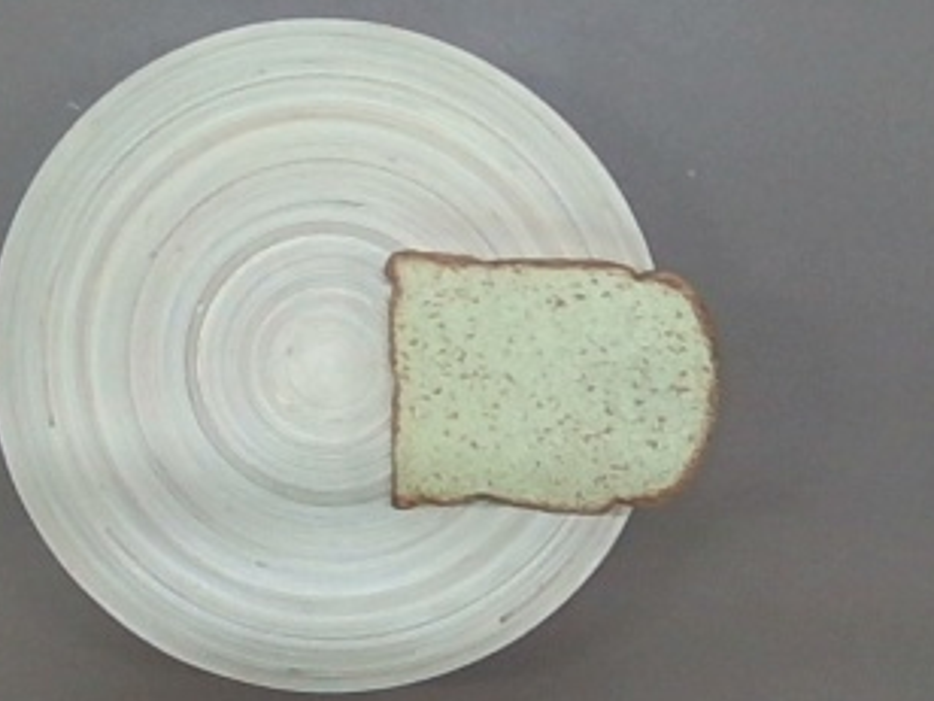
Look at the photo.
Hey, how wide's the bread?
[A] 0.237m
[B] 0.142m
Answer: [B] 0.142m
Estimate the distance between the camera and the plate.
[A] 0.555m
[B] 0.264m
[C] 2.449m
[D] 1.166m
Answer: [A] 0.555m
From the camera, how far is the bread?
[A] 0.296m
[B] 0.171m
[C] 0.889m
[D] 0.513m
Answer: [D] 0.513m
